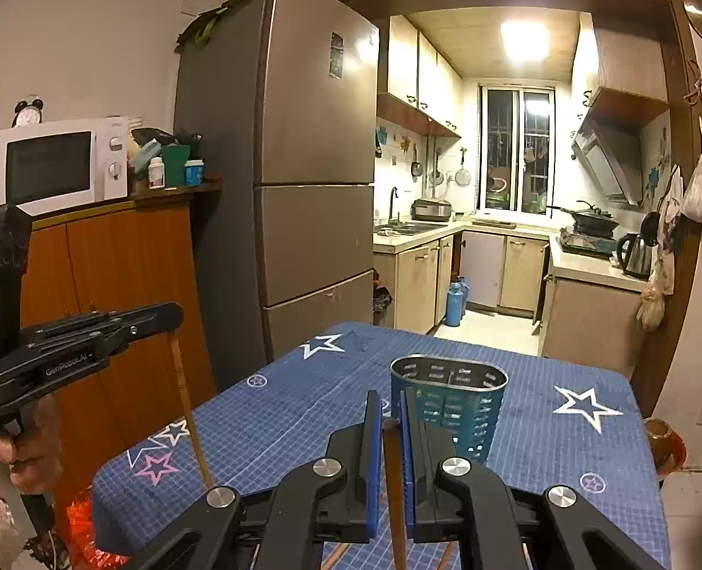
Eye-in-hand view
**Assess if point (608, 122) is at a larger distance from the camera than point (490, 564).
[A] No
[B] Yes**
B

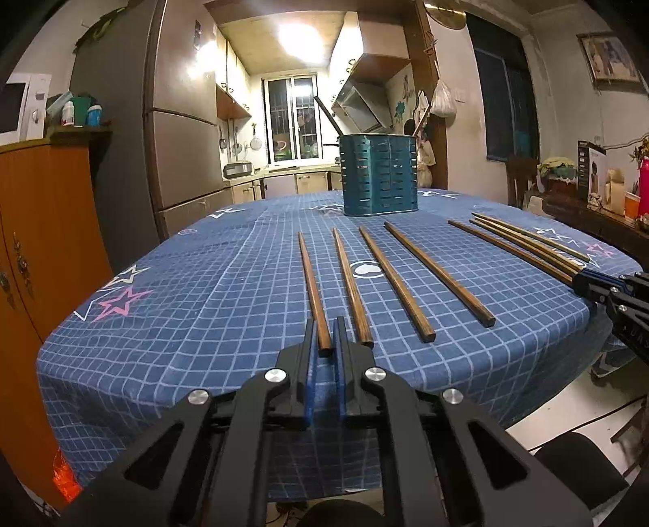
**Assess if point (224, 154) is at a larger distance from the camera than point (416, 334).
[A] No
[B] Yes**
B

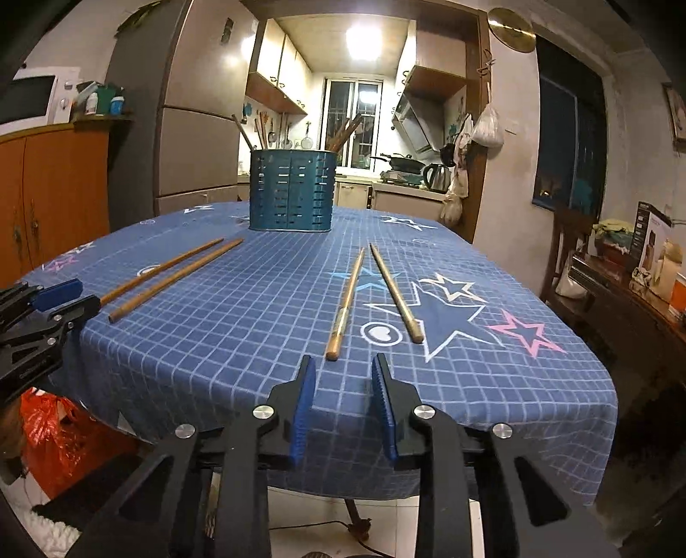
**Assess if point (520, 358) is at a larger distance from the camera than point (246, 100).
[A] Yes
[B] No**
B

